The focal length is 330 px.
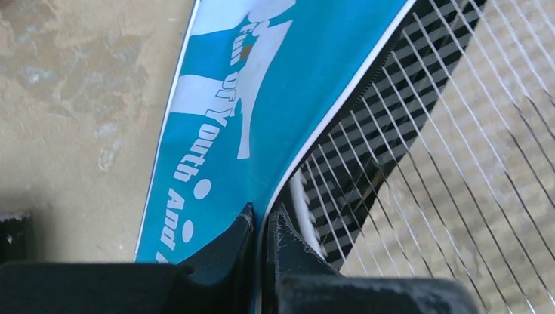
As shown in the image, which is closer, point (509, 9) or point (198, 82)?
point (198, 82)

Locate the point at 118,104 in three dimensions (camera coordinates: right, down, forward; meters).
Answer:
(-0.133, -0.044, 0.273)

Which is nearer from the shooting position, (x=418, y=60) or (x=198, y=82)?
(x=198, y=82)

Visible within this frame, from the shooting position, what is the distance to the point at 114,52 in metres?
0.273

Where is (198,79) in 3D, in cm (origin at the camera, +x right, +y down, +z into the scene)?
(-6.2, -6.1, 25.7)

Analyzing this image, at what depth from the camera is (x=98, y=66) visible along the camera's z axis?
0.272m

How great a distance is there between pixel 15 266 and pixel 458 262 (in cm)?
32.8

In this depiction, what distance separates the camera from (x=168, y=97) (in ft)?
0.894

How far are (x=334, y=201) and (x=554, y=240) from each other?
210 mm

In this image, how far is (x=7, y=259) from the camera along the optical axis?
0.234 metres

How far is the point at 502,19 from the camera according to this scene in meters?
0.287

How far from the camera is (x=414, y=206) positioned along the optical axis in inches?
11.24

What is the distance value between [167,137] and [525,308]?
0.353 m

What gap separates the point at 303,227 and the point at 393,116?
0.125m

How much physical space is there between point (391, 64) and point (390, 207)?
0.126m

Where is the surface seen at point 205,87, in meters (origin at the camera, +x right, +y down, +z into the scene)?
(-0.055, -0.054, 0.250)

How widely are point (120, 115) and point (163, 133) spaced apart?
0.137 feet

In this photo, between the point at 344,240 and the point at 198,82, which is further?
the point at 344,240

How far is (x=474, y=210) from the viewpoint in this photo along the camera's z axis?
0.944ft

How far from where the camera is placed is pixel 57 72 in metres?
0.271

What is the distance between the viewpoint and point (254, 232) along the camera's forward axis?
4.23 inches
